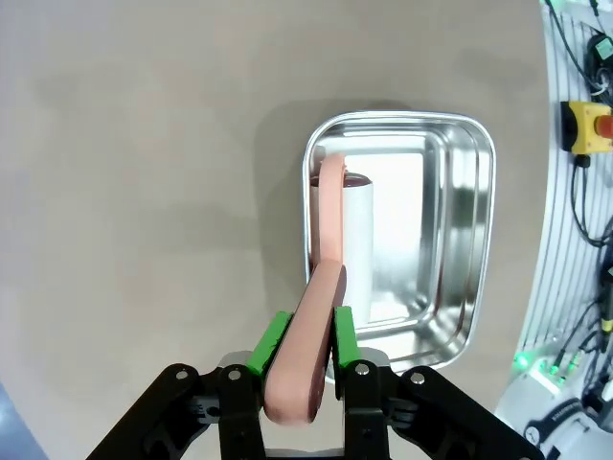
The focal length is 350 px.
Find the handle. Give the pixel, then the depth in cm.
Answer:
[316,308], 14.7 cm

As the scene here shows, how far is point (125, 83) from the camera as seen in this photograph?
0.679 feet

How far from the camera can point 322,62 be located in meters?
0.223

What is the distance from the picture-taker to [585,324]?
55.3cm

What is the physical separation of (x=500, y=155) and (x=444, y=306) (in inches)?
5.41

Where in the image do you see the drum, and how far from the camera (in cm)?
(359,244), 21.4 cm

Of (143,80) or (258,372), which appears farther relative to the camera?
(143,80)

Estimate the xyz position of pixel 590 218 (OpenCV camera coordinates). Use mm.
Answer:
(514, -30, 477)

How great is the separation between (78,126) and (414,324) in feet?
1.025

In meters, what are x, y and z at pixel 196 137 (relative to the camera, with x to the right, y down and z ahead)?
(-0.075, -0.067, 0.226)

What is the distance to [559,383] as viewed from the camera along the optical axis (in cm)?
47.4

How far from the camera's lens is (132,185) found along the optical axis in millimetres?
228

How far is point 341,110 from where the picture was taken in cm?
23.5

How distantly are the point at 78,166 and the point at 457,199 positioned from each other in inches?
11.26

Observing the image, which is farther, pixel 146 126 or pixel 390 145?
pixel 390 145

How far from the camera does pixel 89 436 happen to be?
11.39 inches

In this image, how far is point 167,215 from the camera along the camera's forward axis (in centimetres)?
23.8

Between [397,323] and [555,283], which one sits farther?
[555,283]

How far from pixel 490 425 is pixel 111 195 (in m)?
0.259
